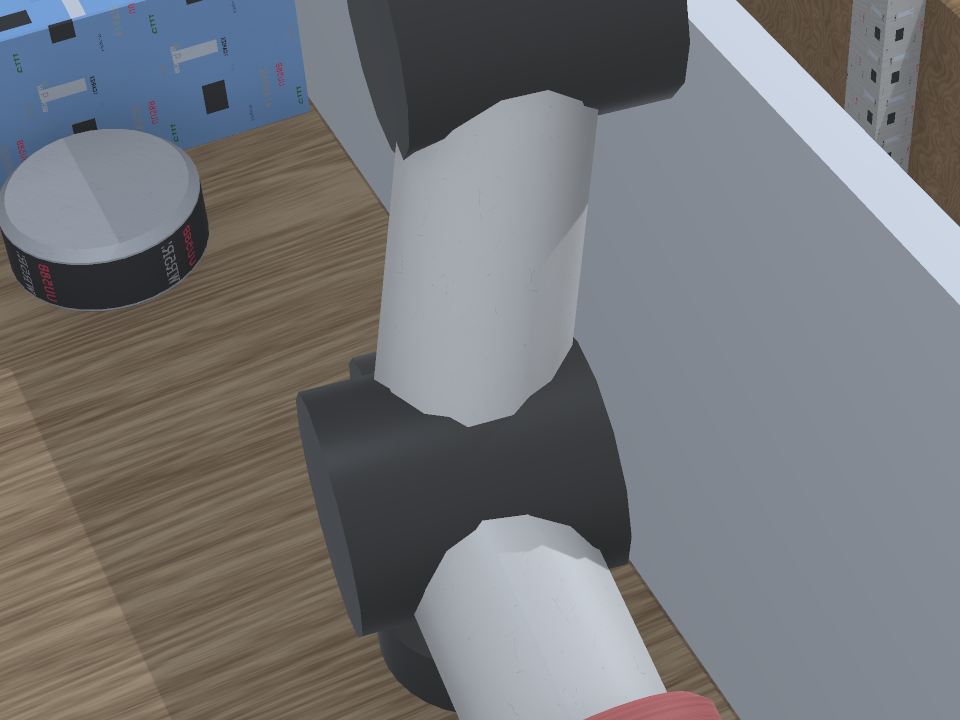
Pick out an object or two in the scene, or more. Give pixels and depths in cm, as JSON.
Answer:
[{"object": "can", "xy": [103, 220], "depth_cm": 88.8}]

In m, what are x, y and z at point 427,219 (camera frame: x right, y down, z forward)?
(-0.012, -0.031, 0.483)

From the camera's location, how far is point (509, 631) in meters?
0.475

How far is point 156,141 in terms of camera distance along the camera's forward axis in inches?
36.30

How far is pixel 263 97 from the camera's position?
0.970 metres

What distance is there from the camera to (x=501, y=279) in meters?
0.481

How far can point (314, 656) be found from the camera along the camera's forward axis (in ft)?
2.518

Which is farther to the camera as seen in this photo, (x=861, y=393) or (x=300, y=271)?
(x=300, y=271)

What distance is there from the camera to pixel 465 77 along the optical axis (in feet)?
1.527

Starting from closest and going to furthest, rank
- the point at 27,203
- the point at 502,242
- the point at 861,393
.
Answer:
1. the point at 502,242
2. the point at 861,393
3. the point at 27,203

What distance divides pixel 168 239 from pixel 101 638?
18.4 centimetres

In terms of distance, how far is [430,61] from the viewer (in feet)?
1.514

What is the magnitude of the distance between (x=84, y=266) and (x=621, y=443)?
0.265 metres

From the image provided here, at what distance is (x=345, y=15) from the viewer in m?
1.174

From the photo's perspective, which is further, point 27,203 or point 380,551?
point 27,203

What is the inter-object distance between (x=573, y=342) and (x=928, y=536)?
0.271 meters

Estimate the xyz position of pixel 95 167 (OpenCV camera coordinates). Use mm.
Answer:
(-162, -81, 912)

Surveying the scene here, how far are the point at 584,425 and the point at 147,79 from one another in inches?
19.66
